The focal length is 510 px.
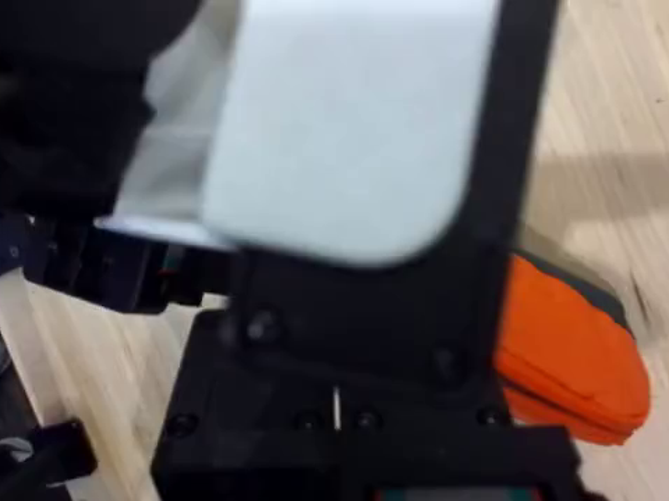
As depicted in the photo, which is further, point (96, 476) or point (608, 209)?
point (96, 476)

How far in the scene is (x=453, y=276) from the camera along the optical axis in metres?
0.07

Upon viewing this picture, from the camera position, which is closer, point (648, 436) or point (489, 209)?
point (489, 209)

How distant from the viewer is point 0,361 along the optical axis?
150.0 centimetres

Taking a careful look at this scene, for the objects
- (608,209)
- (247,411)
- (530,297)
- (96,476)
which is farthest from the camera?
(96,476)

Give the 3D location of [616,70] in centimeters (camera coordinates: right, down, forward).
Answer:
(15.4, -9.9, 27.7)

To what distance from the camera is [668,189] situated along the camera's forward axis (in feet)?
0.92

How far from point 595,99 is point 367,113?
267 mm

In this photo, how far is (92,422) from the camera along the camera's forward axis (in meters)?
0.40

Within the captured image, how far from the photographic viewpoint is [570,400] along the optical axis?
209mm

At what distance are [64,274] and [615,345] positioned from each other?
0.23 metres

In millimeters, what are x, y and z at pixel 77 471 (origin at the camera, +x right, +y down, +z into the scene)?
(-200, 172, 398)

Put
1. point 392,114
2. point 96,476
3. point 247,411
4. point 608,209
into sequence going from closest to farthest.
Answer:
point 392,114, point 247,411, point 608,209, point 96,476

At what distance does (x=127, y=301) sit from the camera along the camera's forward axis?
0.533 ft

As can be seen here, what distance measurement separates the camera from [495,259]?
6.7 centimetres

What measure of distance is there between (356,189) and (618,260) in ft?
0.91

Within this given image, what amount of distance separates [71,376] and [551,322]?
1.166 ft

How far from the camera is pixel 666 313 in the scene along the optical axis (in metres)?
0.29

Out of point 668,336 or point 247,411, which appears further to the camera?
point 668,336

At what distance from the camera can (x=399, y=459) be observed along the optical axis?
0.08 m

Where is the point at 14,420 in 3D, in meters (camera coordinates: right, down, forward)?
(-0.973, 0.520, 1.551)

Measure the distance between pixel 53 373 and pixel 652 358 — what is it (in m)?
0.42
